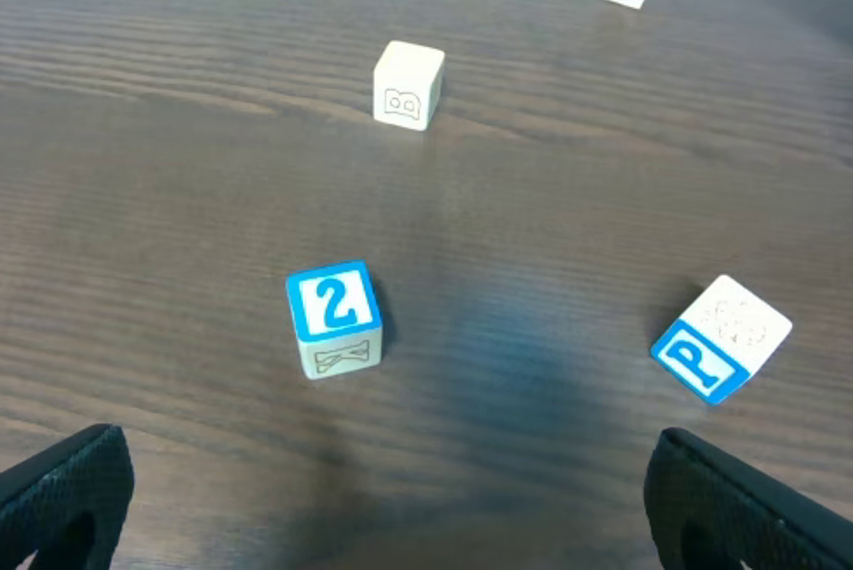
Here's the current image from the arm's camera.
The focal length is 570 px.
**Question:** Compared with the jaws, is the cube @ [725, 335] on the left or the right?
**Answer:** right

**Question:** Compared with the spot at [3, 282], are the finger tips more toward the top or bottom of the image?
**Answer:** bottom

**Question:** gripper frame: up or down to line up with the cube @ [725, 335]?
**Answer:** down

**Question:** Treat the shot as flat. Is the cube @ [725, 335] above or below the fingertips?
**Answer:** above

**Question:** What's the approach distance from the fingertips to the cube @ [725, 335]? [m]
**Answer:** 0.096

